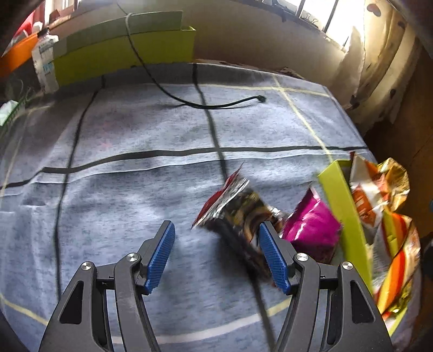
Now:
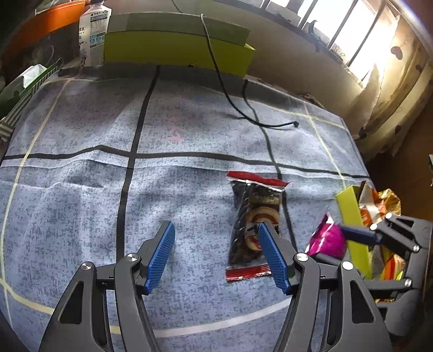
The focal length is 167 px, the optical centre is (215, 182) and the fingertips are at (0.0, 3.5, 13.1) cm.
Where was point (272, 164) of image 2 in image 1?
[213, 150]
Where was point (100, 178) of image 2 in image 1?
[44, 197]
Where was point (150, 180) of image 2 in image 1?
[75, 193]
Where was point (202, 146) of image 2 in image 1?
[124, 148]
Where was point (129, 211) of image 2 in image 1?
[60, 224]
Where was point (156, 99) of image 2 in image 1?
[91, 111]
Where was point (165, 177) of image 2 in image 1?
[86, 188]
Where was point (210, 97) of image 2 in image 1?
[146, 92]
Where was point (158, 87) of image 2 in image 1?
[96, 98]
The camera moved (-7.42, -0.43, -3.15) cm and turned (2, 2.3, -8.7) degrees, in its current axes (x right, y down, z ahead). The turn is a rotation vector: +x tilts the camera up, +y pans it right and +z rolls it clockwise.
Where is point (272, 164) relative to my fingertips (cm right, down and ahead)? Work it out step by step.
Match in image 1: (213, 150)
Lens distortion: small
Corrected for the turn = (213, 150) rotated by (-2, -2.3, 8.7) degrees = (211, 156)
Shift in x = 211 - 272 = -61 px
Pixels from centre = 211 - 215 = -4 px
Depth = (focal length * move right - pixels from centre * move ahead) / shift = (167 * (-7.42) - (-4) * (-3.15)) / (-61) = (-1239.14 - 12.6) / (-61) = -1251.74 / (-61) = 20.5 cm
Right of the camera ~ 7.3 cm
Down from the camera ~ -2.3 cm
From the fingertips = (right, down, depth) - fingertips = (7.3, -2.3, 20.5) - (0.0, 3.5, 13.1) = (7.3, -5.8, 7.4) cm
If I closed now, would that point be between the fingertips? no
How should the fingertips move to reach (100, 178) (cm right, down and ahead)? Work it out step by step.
Match in image 1: (44, 197)
Lens distortion: too large to triangulate
Depth by eye ~ 12.2 cm
Right of the camera ~ -10.1 cm
Down from the camera ~ -0.3 cm
From the fingertips = (right, down, depth) - fingertips = (-10.1, -0.3, 12.2) - (0.0, 3.5, 13.1) = (-10.1, -3.8, -0.9) cm
If I closed now, would that point be between the fingertips? no
